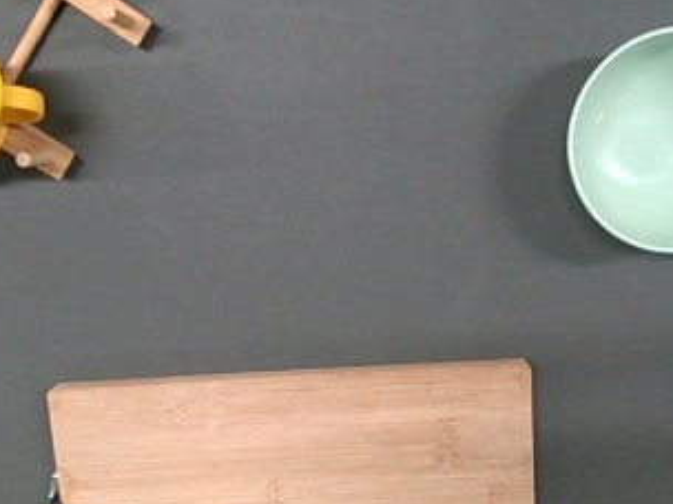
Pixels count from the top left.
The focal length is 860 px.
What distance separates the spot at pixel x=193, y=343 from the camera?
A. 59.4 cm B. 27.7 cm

A

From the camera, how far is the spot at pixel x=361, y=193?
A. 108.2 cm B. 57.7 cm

B

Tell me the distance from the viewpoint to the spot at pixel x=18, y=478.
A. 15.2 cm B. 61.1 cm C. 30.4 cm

B

